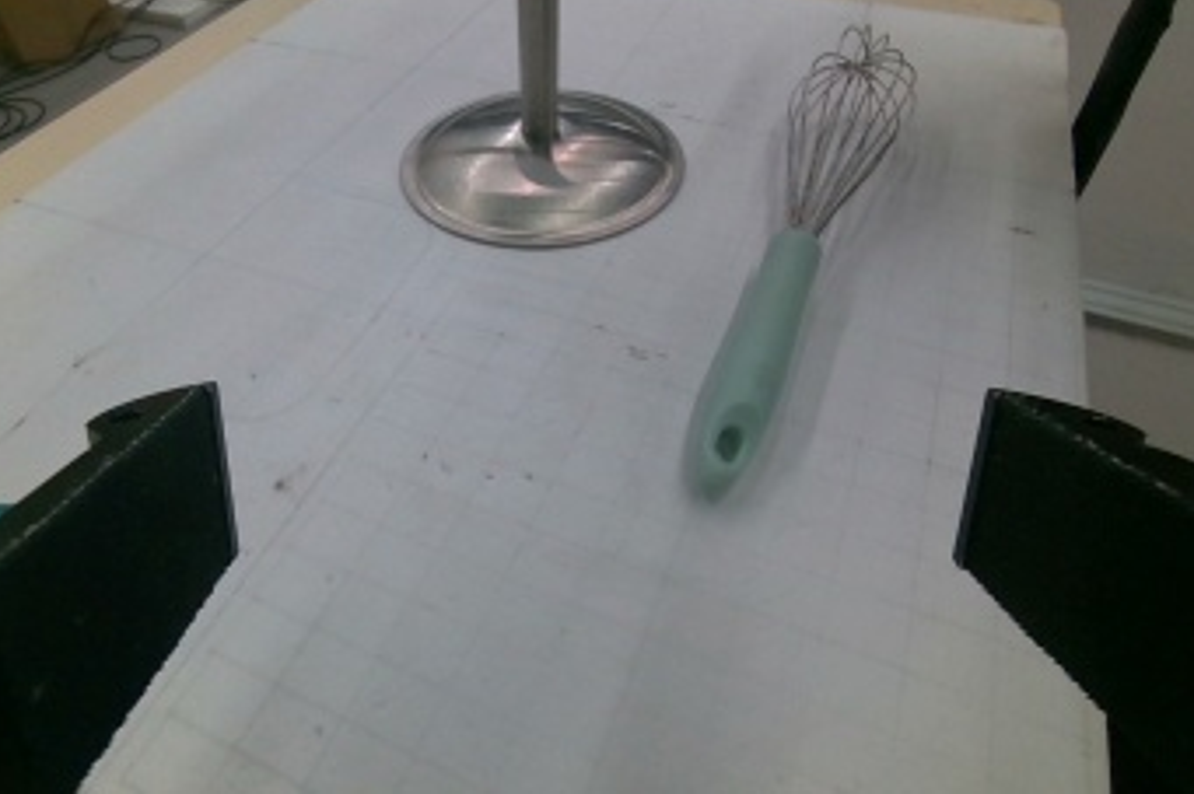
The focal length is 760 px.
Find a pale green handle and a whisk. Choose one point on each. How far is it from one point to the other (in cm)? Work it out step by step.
Pale green handle: at (733, 407), depth ≈ 26.2 cm
Whisk: at (849, 106), depth ≈ 43.8 cm
Offset across the image ≈ 20.4 cm
Depth offset = 43.8 − 26.2 = 17.6 cm
Distance = √(offset across the image² + depth offset²) = √(20.4² + 17.6²) = 26.9 cm
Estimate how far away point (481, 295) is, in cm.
33.9
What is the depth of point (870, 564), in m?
0.243
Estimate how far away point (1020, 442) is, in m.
0.080
